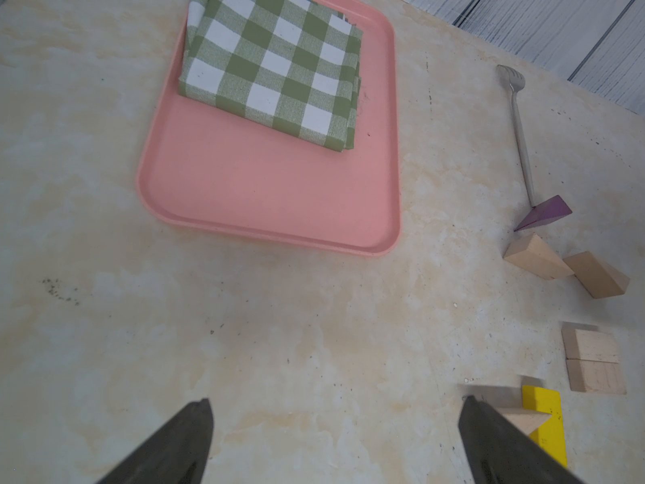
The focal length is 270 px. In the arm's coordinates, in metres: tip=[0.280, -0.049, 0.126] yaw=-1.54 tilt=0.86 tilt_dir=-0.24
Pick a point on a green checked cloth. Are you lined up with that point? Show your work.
Green checked cloth: pixel (272, 54)
Going straight down, the gripper lands at: (276, 377)
Offset right in the picture: about -0.025 m
Offset up in the picture: about 0.267 m
Picture right, in the arm's axes = (cos(yaw), sin(yaw)) = (cos(-1.54), sin(-1.54)) = (0.031, -1.000)
Picture up, in the arm's axes = (-sin(yaw), cos(yaw)) = (1.000, 0.031)
Move = offset right * picture right + offset up * picture up = -0.025 * (0.031, -1.000) + 0.267 * (1.000, 0.031) = (0.266, 0.033) m
Goal = tip + move = (0.280, -0.049) + (0.266, 0.033) = (0.546, -0.016) m
Length of the move = sqrt(0.266^2 + 0.033^2) = 0.268 m
Lined up (within 0.02 m)? 0.268 >= 0.02, so no
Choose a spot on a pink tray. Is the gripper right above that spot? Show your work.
Pink tray: pixel (227, 175)
Going straight down, the gripper lands at: (276, 377)
Offset right in the picture: about -0.052 m
Offset up in the picture: about 0.148 m
Picture right, in the arm's axes = (cos(yaw), sin(yaw)) = (cos(-1.54), sin(-1.54)) = (0.031, -1.000)
Picture up, in the arm's axes = (-sin(yaw), cos(yaw)) = (1.000, 0.031)
Move = offset right * picture right + offset up * picture up = -0.052 * (0.031, -1.000) + 0.148 * (1.000, 0.031) = (0.146, 0.057) m
Goal = tip + move = (0.280, -0.049) + (0.146, 0.057) = (0.426, 0.008) m
Length of the move = sqrt(0.146^2 + 0.057^2) = 0.157 m
Lined up (within 0.02 m)? 0.157 >= 0.02, so no
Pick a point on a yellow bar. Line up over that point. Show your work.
Yellow bar: pixel (544, 400)
Going straight down, the gripper lands at: (276, 377)
Offset right in the picture: about 0.237 m
Offset up in the picture: about -0.021 m
Picture right, in the arm's axes = (cos(yaw), sin(yaw)) = (cos(-1.54), sin(-1.54)) = (0.031, -1.000)
Picture up, in the arm's axes = (-sin(yaw), cos(yaw)) = (1.000, 0.031)
Move = offset right * picture right + offset up * picture up = 0.237 * (0.031, -1.000) + (-0.021) * (1.000, 0.031) = (-0.014, -0.238) m
Goal = tip + move = (0.280, -0.049) + (-0.014, -0.238) = (0.266, -0.287) m
Length of the move = sqrt((-0.014)^2 + (-0.238)^2) = 0.238 m
Lined up already (within 0.02 m)? 0.238 >= 0.02, so no
